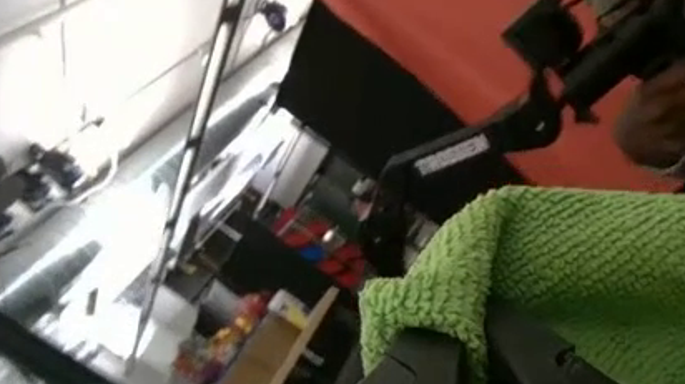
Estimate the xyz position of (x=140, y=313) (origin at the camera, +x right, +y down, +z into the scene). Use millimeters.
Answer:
(-1513, 929, 4305)

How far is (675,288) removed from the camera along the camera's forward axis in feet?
0.333

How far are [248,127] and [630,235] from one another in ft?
15.047

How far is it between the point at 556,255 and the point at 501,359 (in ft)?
0.132

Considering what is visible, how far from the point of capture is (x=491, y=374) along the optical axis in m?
0.078

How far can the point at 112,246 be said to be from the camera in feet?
13.938

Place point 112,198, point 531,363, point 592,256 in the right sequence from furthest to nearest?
point 112,198 > point 592,256 > point 531,363

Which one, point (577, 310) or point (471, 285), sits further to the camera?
point (577, 310)

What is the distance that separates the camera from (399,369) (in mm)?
67

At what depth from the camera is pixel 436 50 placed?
93.4cm

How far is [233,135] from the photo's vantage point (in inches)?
179.23

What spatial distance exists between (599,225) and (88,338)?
4653 millimetres

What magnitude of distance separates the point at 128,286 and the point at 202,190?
35.57 inches

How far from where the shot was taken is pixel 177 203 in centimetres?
437.9

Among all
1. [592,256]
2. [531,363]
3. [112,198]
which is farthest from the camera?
[112,198]

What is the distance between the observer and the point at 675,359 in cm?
11.2

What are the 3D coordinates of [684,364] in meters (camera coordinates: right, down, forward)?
(0.079, 0.040, 0.112)

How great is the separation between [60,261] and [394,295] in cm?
439.8

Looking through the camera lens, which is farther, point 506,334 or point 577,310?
point 577,310

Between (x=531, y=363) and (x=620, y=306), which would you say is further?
(x=620, y=306)

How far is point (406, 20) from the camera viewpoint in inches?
37.23

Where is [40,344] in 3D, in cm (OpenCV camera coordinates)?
(-35.1, 18.1, 67.9)

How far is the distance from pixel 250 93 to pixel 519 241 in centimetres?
456.1
